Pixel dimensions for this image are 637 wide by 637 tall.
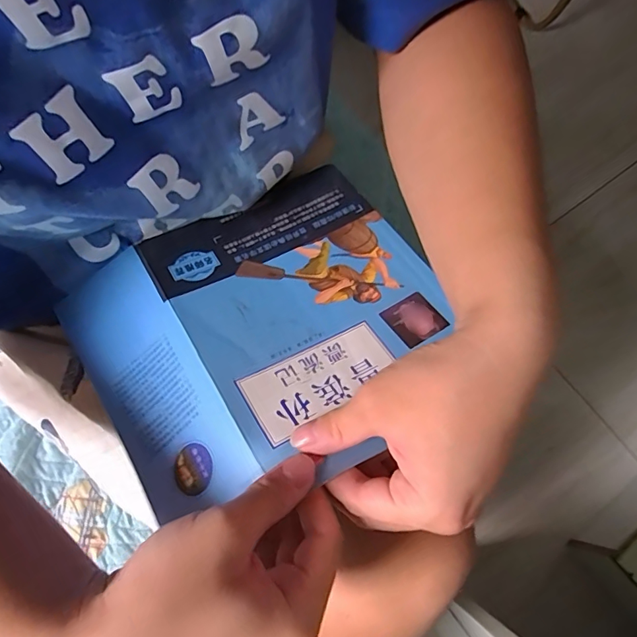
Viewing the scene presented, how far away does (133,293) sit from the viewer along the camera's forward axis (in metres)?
0.321

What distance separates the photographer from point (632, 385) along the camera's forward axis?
97.6 centimetres

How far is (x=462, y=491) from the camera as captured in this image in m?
0.180

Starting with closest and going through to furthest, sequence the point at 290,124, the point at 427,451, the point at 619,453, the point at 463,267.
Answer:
the point at 427,451, the point at 463,267, the point at 290,124, the point at 619,453

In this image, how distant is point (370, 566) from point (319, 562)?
0.065 metres

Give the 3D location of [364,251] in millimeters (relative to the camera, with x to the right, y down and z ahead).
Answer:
(33, -46, 333)

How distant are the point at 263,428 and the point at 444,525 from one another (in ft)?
0.355

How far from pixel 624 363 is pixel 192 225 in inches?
41.18

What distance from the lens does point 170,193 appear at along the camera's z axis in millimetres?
287

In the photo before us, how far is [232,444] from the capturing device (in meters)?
0.244

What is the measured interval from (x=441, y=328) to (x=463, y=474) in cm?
12.8

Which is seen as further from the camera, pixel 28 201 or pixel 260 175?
pixel 260 175

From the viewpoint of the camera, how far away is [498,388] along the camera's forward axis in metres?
0.188

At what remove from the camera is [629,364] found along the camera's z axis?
101.1 cm

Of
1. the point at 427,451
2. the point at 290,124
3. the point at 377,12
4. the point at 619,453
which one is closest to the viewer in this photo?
the point at 427,451

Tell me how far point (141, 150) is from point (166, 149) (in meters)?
0.015

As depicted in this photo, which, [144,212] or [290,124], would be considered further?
[290,124]

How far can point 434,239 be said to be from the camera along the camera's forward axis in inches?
10.05

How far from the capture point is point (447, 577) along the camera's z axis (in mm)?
251

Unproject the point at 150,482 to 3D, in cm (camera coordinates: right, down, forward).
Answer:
(-10.4, 10.1, 26.6)

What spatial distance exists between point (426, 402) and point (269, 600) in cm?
10.3

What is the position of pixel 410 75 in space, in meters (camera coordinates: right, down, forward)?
(0.055, -0.142, 0.288)

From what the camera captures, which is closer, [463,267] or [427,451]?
[427,451]
